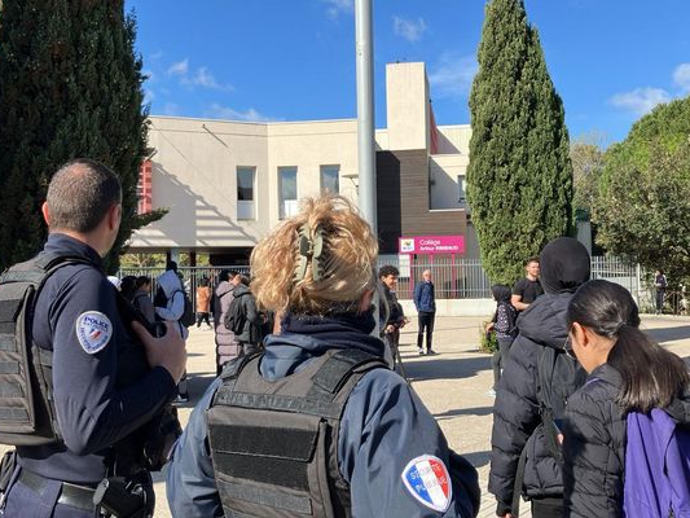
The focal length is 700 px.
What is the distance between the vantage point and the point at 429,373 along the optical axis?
12397 millimetres

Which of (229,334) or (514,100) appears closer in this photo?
(229,334)

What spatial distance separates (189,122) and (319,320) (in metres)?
28.4

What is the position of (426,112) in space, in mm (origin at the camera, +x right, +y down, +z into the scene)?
(3631, -6538, 31052)

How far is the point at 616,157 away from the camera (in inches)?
1549

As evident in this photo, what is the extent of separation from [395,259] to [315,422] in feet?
88.8

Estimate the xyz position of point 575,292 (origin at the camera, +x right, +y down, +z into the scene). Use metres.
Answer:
(0.97, 0.14, 2.93)

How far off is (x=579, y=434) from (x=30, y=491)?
1877mm

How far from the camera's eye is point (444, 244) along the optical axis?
29.7 meters

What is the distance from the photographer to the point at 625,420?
2.27 m

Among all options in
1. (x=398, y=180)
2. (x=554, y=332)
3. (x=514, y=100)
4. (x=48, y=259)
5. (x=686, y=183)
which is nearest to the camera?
(x=48, y=259)

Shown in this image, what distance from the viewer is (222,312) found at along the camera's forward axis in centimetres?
1034

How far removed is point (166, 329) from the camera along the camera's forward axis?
2.59 metres

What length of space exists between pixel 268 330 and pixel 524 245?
7554 millimetres

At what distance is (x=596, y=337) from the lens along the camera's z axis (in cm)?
258

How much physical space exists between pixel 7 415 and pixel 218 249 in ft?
93.2

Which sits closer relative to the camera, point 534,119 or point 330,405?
point 330,405

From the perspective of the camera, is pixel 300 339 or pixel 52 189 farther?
pixel 52 189

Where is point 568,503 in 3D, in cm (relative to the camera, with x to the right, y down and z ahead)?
(79, 86, 245)

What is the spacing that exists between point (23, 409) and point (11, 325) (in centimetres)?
29

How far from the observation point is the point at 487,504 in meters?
5.49

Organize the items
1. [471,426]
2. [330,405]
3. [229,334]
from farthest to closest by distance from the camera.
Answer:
[229,334], [471,426], [330,405]

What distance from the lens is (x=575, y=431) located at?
2.40 m
